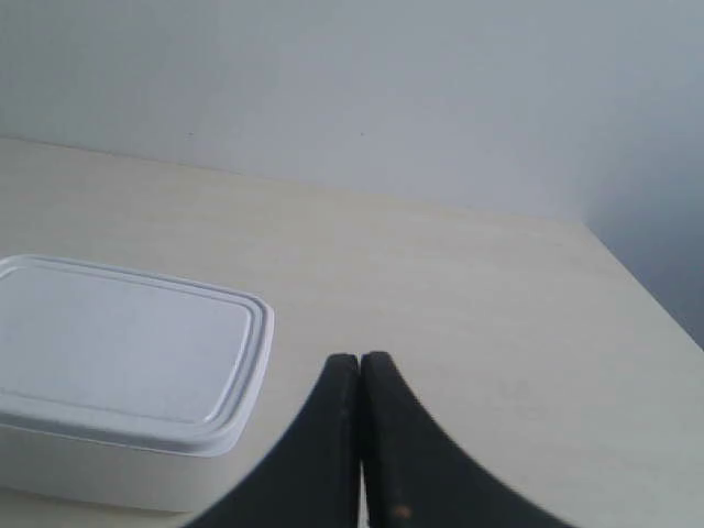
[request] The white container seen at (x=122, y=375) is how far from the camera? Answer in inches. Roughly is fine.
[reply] 11
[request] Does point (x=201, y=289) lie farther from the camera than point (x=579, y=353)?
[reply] Nope
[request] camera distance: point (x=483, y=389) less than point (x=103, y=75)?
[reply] Yep
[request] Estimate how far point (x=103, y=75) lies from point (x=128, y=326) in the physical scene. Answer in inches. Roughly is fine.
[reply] 17
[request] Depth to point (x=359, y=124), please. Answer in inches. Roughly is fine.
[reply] 27
